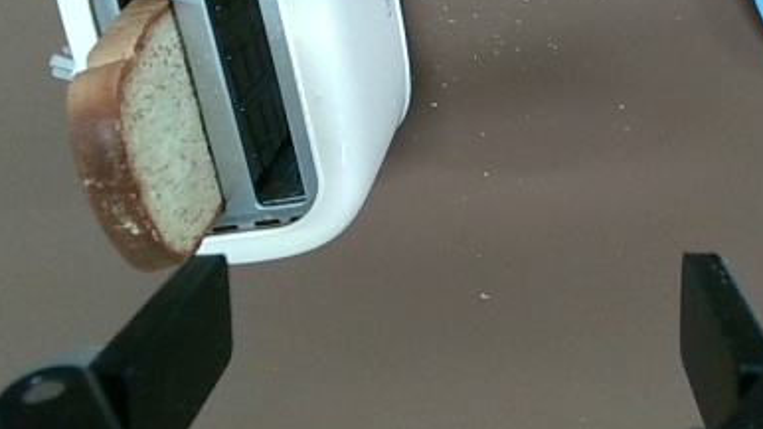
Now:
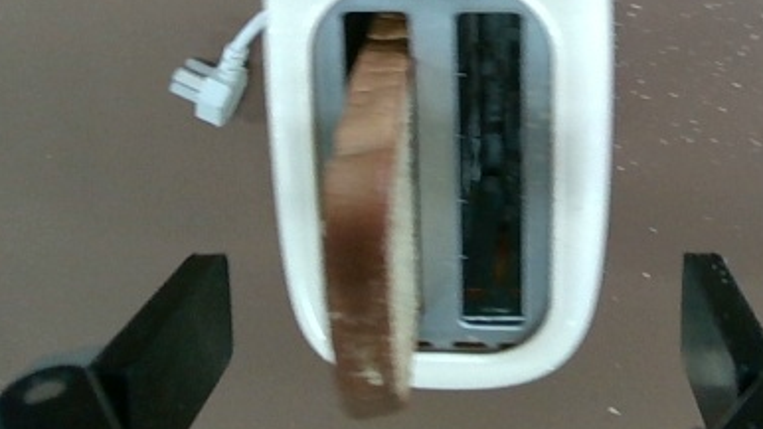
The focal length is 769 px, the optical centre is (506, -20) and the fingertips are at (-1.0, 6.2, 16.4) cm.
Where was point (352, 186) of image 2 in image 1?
[89, 87]
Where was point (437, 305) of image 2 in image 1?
[236, 194]
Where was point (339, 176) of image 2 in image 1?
[79, 83]
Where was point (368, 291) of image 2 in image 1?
[109, 160]
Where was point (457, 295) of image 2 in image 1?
[250, 184]
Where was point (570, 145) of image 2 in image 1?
[302, 48]
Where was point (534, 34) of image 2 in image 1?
out of view
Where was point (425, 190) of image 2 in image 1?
[205, 103]
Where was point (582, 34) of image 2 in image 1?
out of view
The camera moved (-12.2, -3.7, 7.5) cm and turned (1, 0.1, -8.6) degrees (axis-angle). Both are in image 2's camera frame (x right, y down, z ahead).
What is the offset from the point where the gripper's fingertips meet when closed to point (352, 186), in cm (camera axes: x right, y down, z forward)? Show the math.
Same point in image 1: (89, 87)
Lens distortion: small
With the camera's turn undone = (89, 87) rotated by (-1, -0.1, 8.6) degrees = (74, 37)
Shift in x = 74 - 352 = -278 px
Pixels from centre = 74 - 506 = -432 px
Depth = (focal length × move right - pixels from centre × move ahead) / shift = (769 × (-12.2) - (-432) × 7.5) / (-278) = (-9381.8 - (-3240)) / (-278) = -6141.8 / (-278) = 22.1 cm
Right of the camera = (x - centre x) × depth / focal length = (352 - 506) × 22.1 / 769 = -4.4 cm
Down from the camera = (y - centre y) × depth / focal length = (186 - (-20)) × 22.1 / 769 = 5.9 cm
Offset = (right, down, depth) - fingertips = (-4.4, 5.9, 22.1) - (-1.0, 6.2, 16.4) = (-3.4, -0.3, 5.7) cm
Between the fingers? no
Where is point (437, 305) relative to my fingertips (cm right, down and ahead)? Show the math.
Same point in image 1: (236, 194)
Lens distortion: small
With the camera's turn undone = (236, 194) rotated by (-1, -0.1, 8.6) degrees = (203, 165)
Shift in x = 203 - 437 = -234 px
Pixels from centre = 203 - 506 = -303 px
Depth = (focal length × move right - pixels from centre × move ahead) / shift = (769 × (-12.2) - (-303) × 7.5) / (-234) = (-9381.8 - (-2272.5)) / (-234) = -7109.3 / (-234) = 30.4 cm
Right of the camera = (x - centre x) × depth / focal length = (437 - 506) × 30.4 / 769 = -2.7 cm
Down from the camera = (y - centre y) × depth / focal length = (305 - (-20)) × 30.4 / 769 = 12.8 cm
Offset = (right, down, depth) - fingertips = (-2.7, 12.8, 30.4) - (-1.0, 6.2, 16.4) = (-1.7, 6.6, 14.0) cm
Between the fingers? no
